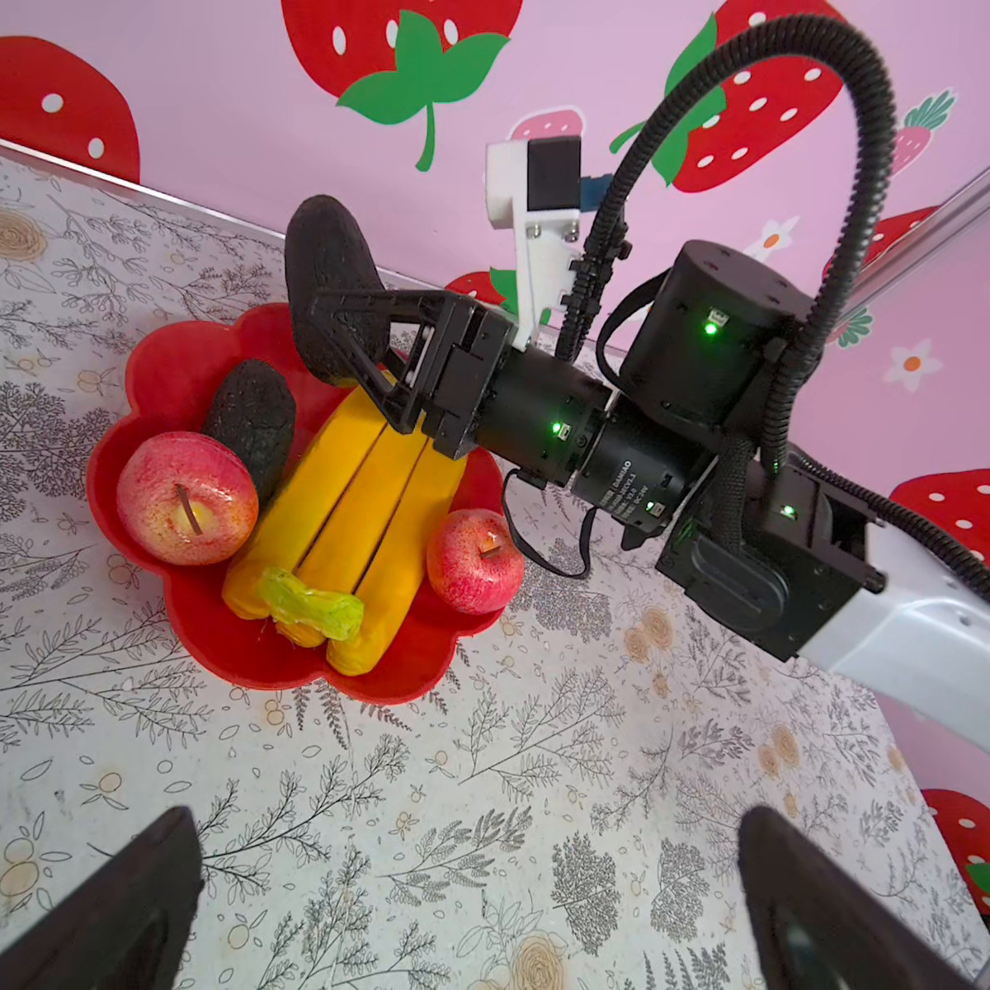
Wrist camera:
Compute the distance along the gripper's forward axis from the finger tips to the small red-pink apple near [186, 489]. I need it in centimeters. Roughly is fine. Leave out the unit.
17
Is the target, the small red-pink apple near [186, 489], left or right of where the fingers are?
left
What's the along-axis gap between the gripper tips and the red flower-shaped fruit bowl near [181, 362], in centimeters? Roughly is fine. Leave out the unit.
27
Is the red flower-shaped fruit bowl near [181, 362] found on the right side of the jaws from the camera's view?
nope
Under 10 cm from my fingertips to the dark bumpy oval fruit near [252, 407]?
nope
